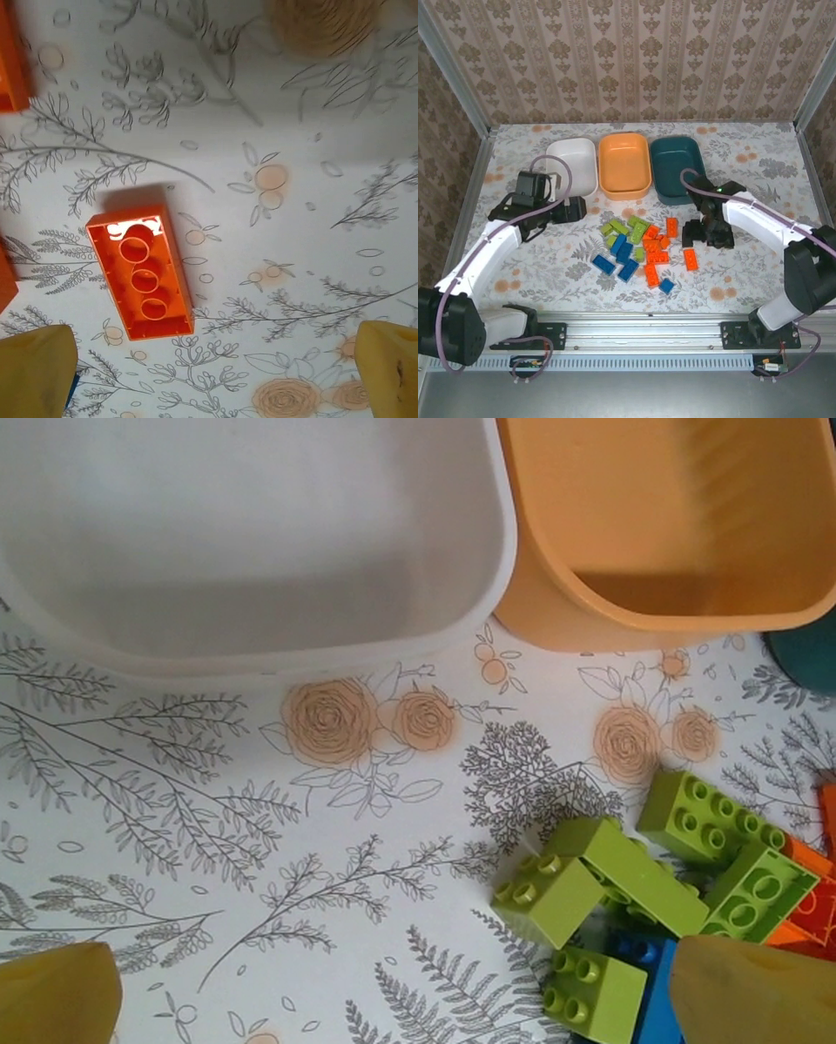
(1) lateral offset of the dark teal bowl at (808, 653) from the gripper fingers?
Solution: Right by 21.6 centimetres
(2) depth from camera for the dark teal bowl at (808, 653)
Solution: ~28.4 centimetres
